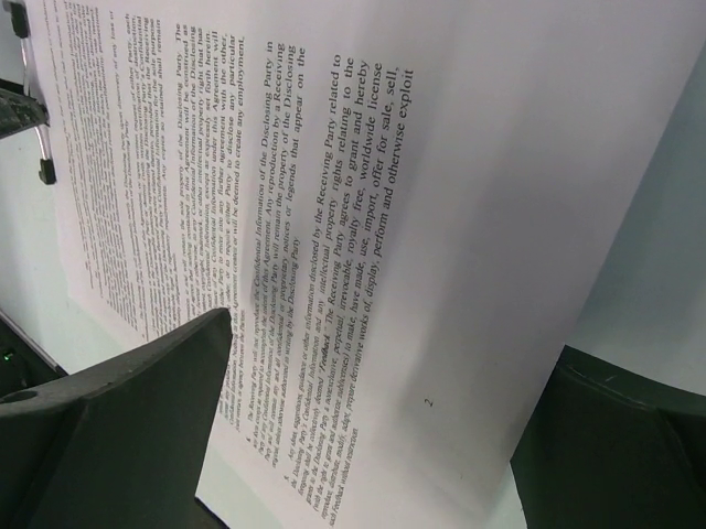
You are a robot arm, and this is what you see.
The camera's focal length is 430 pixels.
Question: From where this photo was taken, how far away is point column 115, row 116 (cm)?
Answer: 22.5 centimetres.

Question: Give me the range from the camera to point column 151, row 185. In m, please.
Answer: 0.223 metres.

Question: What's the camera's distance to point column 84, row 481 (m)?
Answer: 0.071 metres.

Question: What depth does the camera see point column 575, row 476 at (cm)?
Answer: 8.7 centimetres.

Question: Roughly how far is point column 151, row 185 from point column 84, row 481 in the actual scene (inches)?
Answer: 7.1 inches.

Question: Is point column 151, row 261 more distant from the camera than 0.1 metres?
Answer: Yes.

